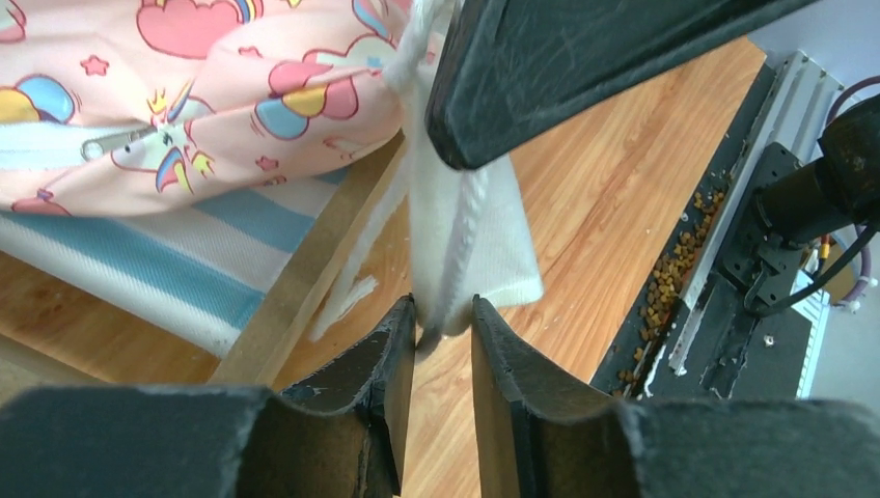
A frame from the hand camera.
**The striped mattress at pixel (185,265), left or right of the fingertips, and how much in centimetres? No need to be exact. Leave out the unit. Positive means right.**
-9

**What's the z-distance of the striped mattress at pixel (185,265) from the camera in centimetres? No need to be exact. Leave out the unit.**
16

